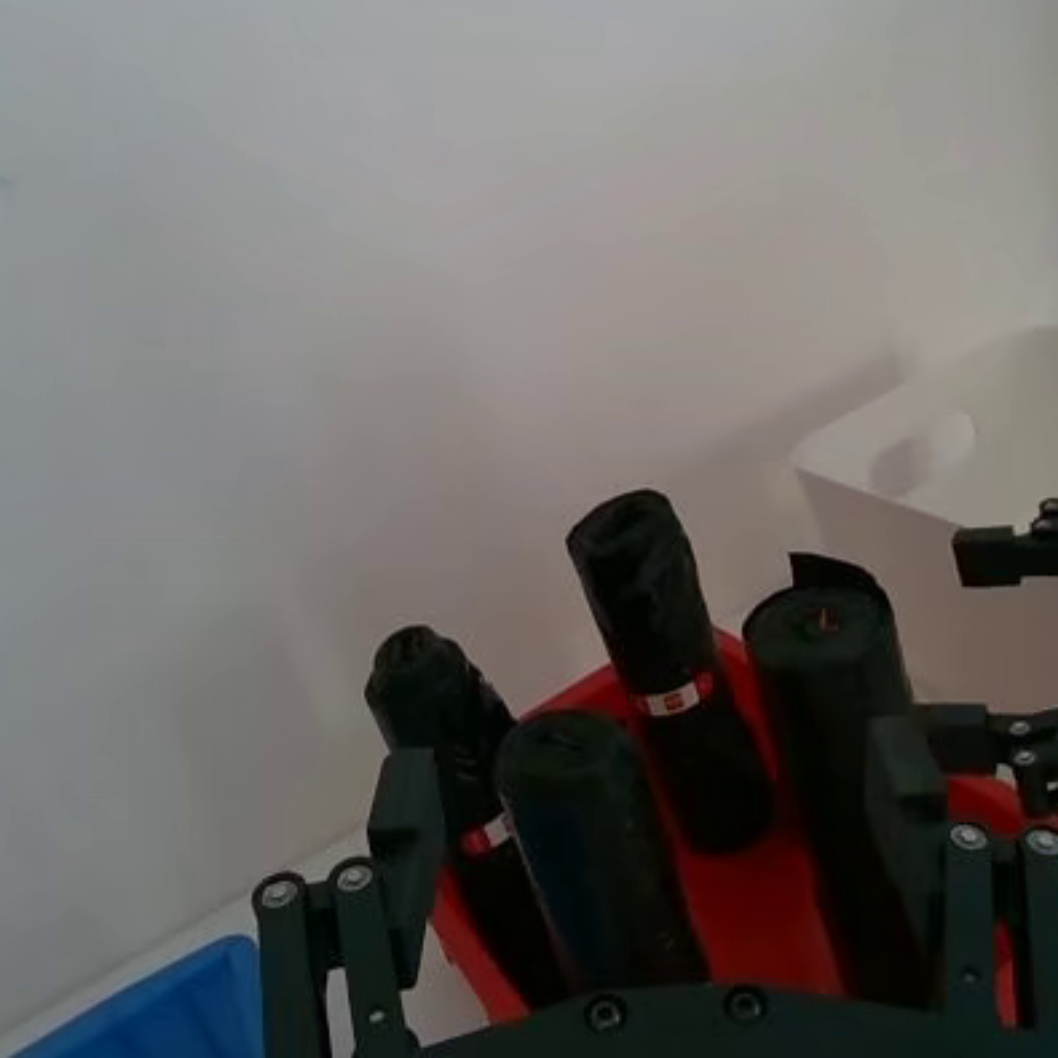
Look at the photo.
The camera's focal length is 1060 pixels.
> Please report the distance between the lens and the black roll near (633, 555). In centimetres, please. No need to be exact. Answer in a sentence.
From where the picture was taken, the black roll near (633, 555) is about 39 centimetres away.
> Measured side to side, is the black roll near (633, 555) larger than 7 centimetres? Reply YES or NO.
NO
